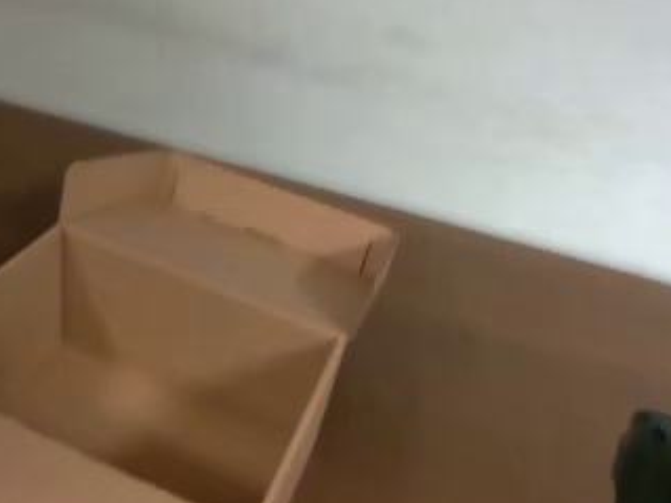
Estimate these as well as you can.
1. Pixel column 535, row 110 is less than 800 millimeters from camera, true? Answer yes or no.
yes
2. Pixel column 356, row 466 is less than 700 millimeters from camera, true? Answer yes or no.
yes
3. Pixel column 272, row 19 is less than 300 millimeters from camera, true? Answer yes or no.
no
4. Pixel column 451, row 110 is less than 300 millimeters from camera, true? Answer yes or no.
no
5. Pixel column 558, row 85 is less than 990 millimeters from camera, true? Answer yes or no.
yes
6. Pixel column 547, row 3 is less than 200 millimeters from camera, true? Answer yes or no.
no
